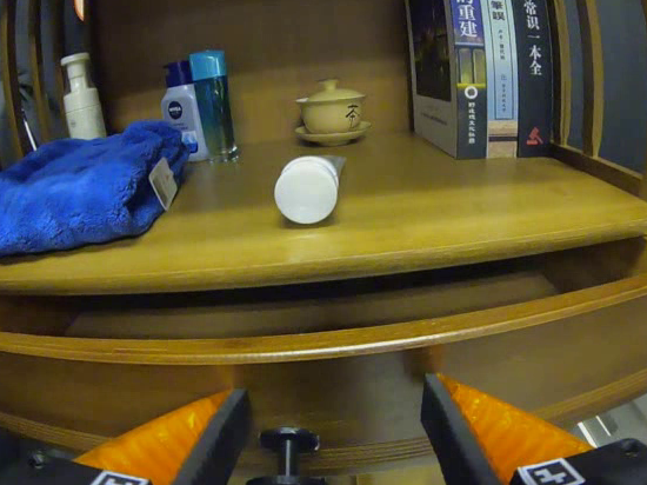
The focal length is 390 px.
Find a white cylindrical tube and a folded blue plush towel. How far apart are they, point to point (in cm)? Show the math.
White cylindrical tube: pixel (309, 188), depth ≈ 22.8 cm
Folded blue plush towel: pixel (73, 193), depth ≈ 22.1 cm
Offset across the image ≈ 16.3 cm
Depth offset = 22.8 − 22.1 = 0.7 cm
Straight-line distance = √(offset across the image² + depth offset²) = √(16.3² + 0.7²) = 16.3 cm
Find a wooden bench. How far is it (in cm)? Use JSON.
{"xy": [460, 211], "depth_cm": 24.2}
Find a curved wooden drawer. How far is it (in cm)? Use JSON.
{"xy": [319, 363], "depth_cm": 13.3}
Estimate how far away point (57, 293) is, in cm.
20.4
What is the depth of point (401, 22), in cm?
44.7
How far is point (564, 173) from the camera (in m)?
0.300
